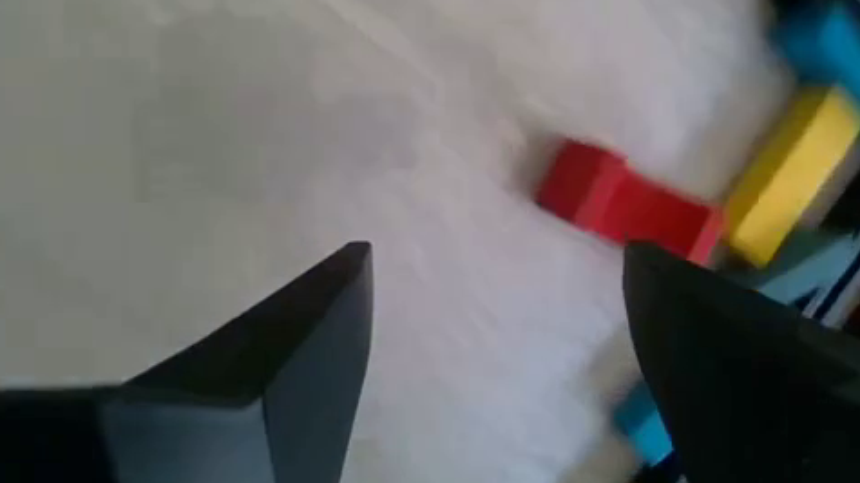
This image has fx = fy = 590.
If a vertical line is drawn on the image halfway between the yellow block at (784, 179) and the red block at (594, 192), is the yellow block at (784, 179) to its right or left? right
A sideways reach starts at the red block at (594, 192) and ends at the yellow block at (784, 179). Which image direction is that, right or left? right
